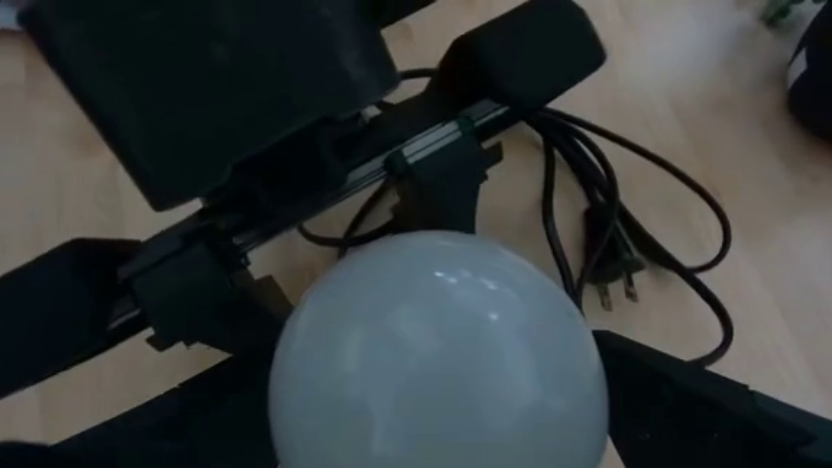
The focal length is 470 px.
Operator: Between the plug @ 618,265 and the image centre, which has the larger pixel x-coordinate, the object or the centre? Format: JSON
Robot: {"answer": "the object"}
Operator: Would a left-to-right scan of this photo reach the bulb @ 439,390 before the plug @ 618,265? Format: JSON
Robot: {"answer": "yes"}
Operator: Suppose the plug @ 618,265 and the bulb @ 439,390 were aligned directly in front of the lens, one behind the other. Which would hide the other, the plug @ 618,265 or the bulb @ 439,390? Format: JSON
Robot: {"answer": "the bulb"}
